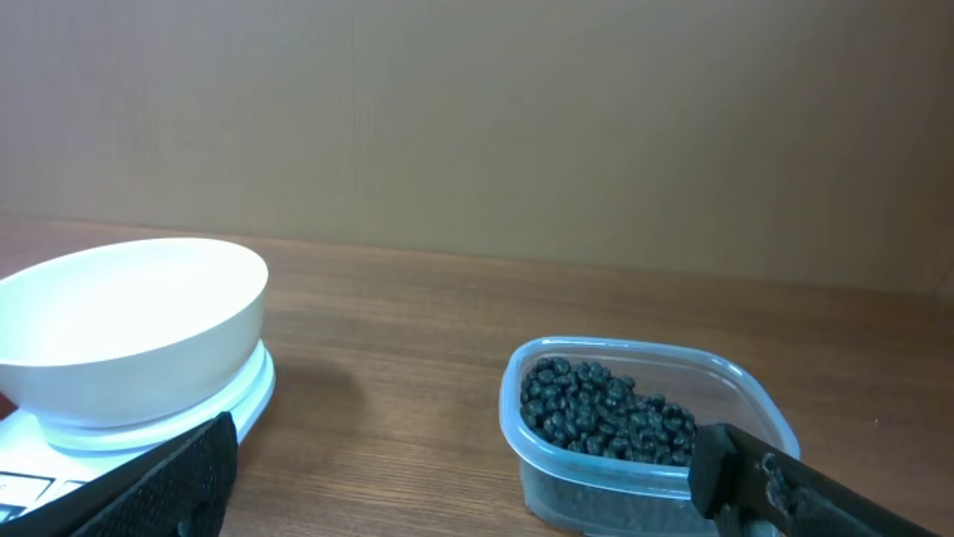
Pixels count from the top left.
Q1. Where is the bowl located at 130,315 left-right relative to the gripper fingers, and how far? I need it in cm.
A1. Laterally, the bowl located at 130,315 lies away from the gripper tips by 26.4cm to the left.

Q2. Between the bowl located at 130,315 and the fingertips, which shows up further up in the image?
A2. The bowl located at 130,315 is further up in the image.

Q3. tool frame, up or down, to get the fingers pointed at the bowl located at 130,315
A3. To aim directly at the bowl located at 130,315, the end effector must shift, in its own frame, down.

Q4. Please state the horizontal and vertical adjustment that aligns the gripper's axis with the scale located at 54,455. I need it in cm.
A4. In gripper coordinates, pointing the fingers straight at the scale located at 54,455 calls for a shift of 24.8cm to the left and 14.8cm down.

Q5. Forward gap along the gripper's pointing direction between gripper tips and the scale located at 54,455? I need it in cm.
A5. Counting only the direction the gripper points, the scale located at 54,455 is ahead of the jaw tips by 13.8cm.

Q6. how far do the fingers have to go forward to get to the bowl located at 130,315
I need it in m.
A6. The forward distance from the fingertips along the approach axis to the bowl located at 130,315 is 0.245m.

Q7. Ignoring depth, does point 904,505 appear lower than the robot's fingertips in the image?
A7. Yes.

